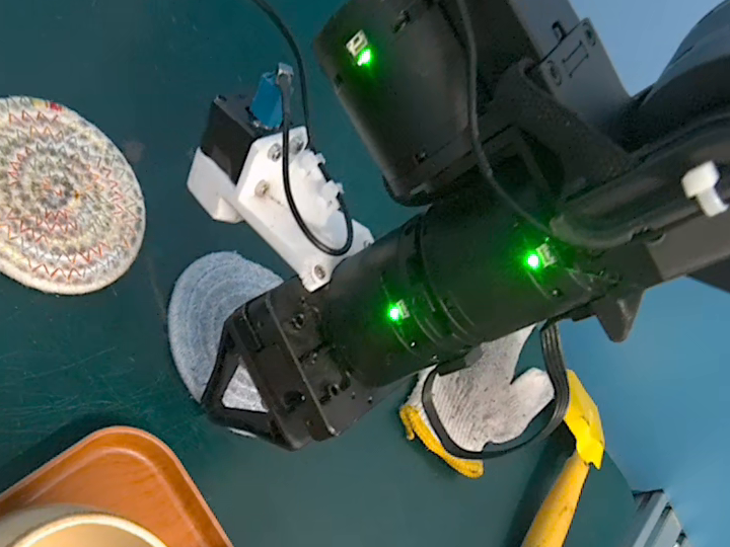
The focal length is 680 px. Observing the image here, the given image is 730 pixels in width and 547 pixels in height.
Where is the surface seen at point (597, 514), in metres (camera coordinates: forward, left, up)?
(0.599, -0.197, -0.197)

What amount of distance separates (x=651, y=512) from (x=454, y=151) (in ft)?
1.767

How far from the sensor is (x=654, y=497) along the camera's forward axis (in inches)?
26.55

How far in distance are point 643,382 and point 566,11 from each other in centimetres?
49.0

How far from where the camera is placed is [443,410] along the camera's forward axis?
498 mm

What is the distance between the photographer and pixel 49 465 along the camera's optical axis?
0.945 ft

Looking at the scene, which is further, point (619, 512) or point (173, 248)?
point (619, 512)

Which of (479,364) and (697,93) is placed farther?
(479,364)

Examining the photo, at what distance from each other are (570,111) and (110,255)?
0.238m

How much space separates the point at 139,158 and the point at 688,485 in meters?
0.567

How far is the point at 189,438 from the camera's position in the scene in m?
0.356

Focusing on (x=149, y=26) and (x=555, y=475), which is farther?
(x=555, y=475)

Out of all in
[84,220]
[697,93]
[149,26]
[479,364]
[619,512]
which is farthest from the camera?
[619,512]

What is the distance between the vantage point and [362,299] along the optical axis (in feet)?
0.947

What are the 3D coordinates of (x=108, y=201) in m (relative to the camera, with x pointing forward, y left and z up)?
(0.371, 0.141, 0.036)

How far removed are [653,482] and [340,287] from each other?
51.7 centimetres

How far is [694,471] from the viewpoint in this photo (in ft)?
2.179

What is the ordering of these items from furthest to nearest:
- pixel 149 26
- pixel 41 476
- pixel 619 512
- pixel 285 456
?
1. pixel 619 512
2. pixel 149 26
3. pixel 285 456
4. pixel 41 476

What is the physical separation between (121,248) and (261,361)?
0.115 meters

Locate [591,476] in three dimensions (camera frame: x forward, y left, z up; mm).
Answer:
(612, -193, -169)

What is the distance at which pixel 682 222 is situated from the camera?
0.204 m

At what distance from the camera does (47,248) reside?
0.335m

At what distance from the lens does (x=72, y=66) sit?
0.396m
